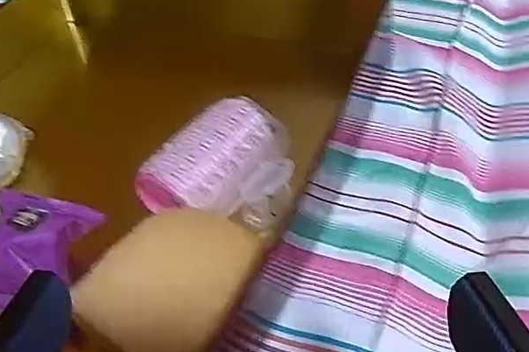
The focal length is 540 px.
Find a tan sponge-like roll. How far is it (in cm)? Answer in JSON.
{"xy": [165, 292], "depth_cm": 16.8}
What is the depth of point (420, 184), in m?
0.248
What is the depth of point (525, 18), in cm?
35.6
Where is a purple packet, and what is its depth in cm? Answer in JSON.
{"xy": [28, 235], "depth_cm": 19.9}
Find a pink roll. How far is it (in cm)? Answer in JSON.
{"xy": [213, 152], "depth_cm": 23.5}
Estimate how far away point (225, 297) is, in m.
0.165
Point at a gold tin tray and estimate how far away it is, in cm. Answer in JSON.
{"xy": [121, 48], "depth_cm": 38.1}
